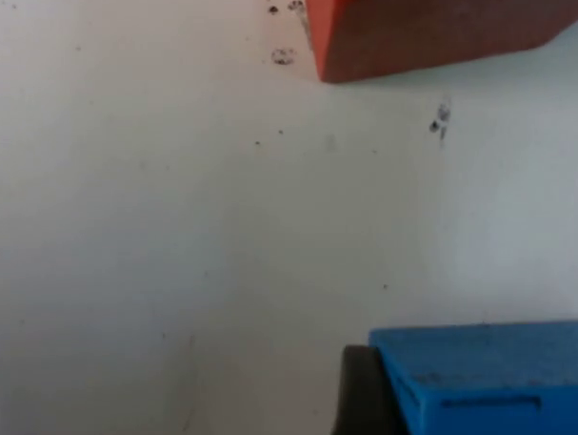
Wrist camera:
- Judging from the image, how far is pixel (251,35) from pixel (401,71), in mm? A rough figure will do.
= 36
- Depth reading at pixel (286,186), in mm? A rough figure will do.
= 139
- Tell me how far into the scene pixel (401,71) sits, measured from the camera. Report lengths in mm. A rough figure will do.
= 133
- How far away does pixel (534,271) sit from the point where this was shot, in mm? A rough figure will do.
= 140
- does pixel (251,35) exceed 98 mm in distance from the camera
= Yes.
- How far does pixel (422,241) lie from the point of view of this shot, in mm? A rough figure will do.
= 139
